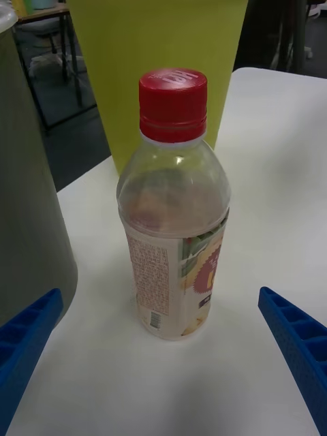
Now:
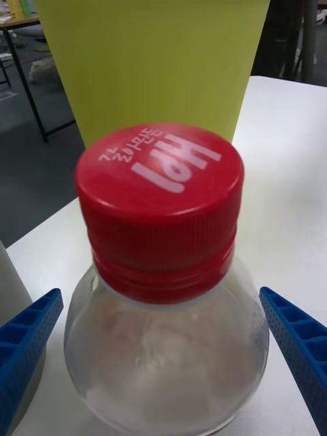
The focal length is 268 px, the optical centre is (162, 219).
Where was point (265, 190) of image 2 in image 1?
[253, 159]
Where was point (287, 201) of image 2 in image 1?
[270, 168]
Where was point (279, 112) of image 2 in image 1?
[268, 98]
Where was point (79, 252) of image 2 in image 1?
[101, 205]
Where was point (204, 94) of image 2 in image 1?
hidden
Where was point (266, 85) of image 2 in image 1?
[257, 75]
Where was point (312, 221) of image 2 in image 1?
[290, 181]
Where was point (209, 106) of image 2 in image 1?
hidden
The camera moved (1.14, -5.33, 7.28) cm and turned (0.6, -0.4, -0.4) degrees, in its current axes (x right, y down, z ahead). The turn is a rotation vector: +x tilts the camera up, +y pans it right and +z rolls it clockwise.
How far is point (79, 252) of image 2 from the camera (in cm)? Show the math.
In image 1: (101, 205)
Lens distortion: small
Corrected for the turn = (101, 205) rotated by (-0.6, 0.4, 0.4) degrees = (103, 207)
Disparity in y = 207 - 252 = -45 px
Pixels from centre = 207 - 219 = -12 px
Depth = (focal length · move down - pixels from centre · move ahead) / disparity = (268 · (-5.33) - (-12) · 7.28) / (-45) = (-1428.44 - (-87.36)) / (-45) = -1341.08 / (-45) = 29.8 cm
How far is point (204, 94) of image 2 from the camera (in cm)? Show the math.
In image 1: hidden, so can't triangulate
Depth ≈ 20.8 cm
